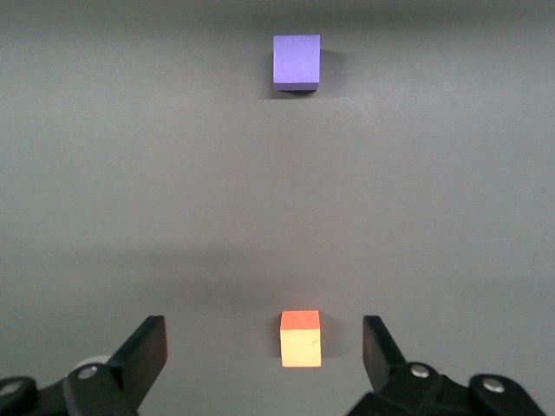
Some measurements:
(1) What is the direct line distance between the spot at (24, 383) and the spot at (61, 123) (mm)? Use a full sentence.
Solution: The straight-line distance between the spot at (24, 383) and the spot at (61, 123) is 539 millimetres.
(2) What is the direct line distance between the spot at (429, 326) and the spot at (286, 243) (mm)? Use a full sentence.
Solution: The straight-line distance between the spot at (429, 326) and the spot at (286, 243) is 273 millimetres.
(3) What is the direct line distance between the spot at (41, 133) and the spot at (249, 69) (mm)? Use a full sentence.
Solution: The straight-line distance between the spot at (41, 133) and the spot at (249, 69) is 350 millimetres.
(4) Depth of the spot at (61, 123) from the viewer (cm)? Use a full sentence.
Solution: The depth of the spot at (61, 123) is 52.9 centimetres.
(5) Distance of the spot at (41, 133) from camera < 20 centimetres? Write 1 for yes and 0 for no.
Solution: 0
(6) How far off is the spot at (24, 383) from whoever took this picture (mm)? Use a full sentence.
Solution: The z-distance from the camera to the spot at (24, 383) is 102 millimetres.
